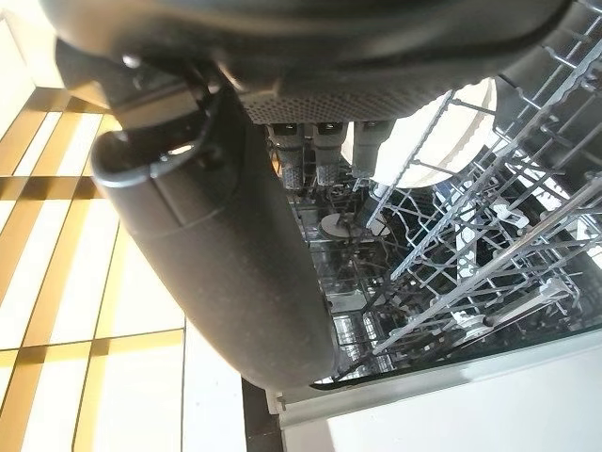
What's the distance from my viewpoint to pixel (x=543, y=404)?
29.8 centimetres

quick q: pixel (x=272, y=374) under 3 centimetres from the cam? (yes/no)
no

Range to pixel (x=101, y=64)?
4.1 centimetres

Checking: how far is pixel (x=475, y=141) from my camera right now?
33.4 centimetres

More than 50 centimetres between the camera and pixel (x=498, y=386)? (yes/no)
no

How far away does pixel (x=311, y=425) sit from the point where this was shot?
23.9 centimetres

